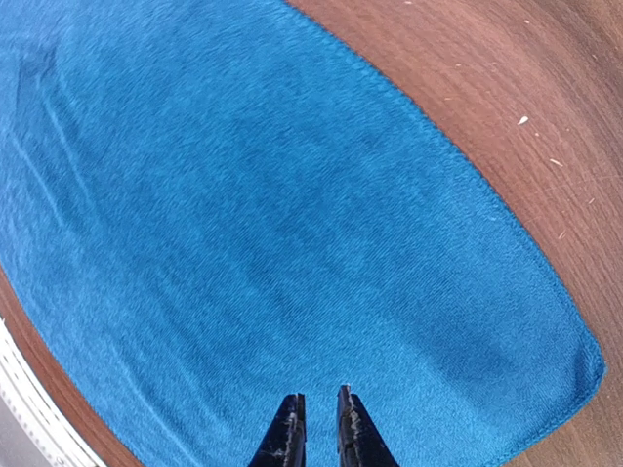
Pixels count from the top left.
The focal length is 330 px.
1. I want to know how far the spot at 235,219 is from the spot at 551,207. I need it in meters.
~0.140 meters
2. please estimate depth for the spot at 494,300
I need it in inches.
~5.0 inches
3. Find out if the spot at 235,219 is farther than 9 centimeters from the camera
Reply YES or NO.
YES
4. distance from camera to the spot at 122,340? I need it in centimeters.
~17.0 centimeters
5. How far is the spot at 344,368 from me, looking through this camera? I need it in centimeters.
~14.3 centimeters
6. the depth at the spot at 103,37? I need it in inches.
~5.9 inches
